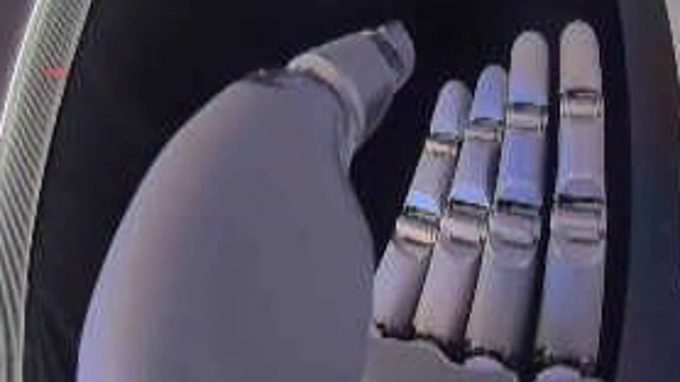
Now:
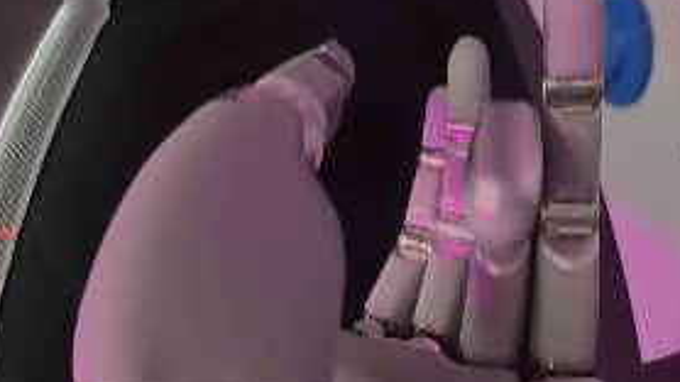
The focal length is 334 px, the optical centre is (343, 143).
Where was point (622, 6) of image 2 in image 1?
out of view
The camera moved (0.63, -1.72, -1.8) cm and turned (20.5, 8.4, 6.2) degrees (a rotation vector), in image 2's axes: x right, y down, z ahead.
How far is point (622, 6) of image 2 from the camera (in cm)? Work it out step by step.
In image 1: out of view, so can't triangulate
Depth ≈ 14.4 cm
